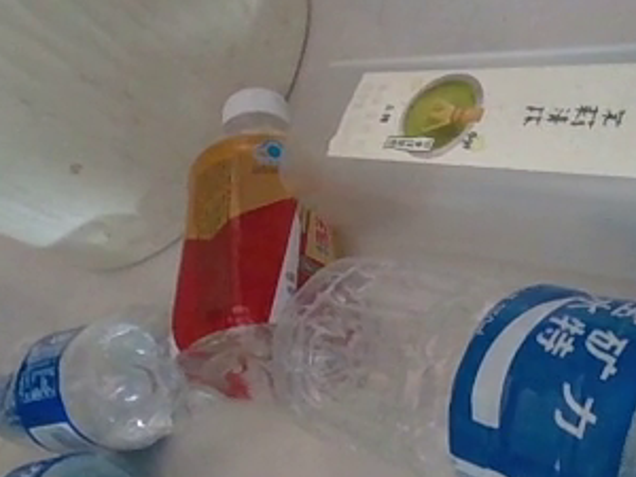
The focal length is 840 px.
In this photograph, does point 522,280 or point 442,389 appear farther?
point 522,280

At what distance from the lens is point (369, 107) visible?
10.98 inches

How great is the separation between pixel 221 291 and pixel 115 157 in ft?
0.376

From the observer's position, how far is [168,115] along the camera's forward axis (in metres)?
0.374

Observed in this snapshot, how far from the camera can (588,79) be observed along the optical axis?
0.739 ft

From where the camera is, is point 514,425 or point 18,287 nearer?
point 514,425

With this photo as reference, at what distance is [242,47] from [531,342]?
238mm

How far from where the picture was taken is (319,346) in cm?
24.3

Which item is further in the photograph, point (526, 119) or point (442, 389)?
point (526, 119)

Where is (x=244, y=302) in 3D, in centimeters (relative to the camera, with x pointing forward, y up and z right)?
(28.3, -2.2, -2.5)

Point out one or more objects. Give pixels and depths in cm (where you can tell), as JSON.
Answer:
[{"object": "flat clear package", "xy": [567, 130]}, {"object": "large blue-labelled bottle", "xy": [567, 405], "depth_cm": 18.5}, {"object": "amber bottle", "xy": [238, 236], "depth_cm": 30.0}]

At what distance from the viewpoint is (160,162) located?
385 millimetres

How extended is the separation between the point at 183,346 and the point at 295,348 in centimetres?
5.8

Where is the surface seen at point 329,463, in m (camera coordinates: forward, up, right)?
(0.300, -0.082, 0.004)

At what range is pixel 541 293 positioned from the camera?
0.214m

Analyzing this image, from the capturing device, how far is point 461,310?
0.222 metres

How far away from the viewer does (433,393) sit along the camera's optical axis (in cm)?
21.2

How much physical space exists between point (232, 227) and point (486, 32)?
0.438 feet
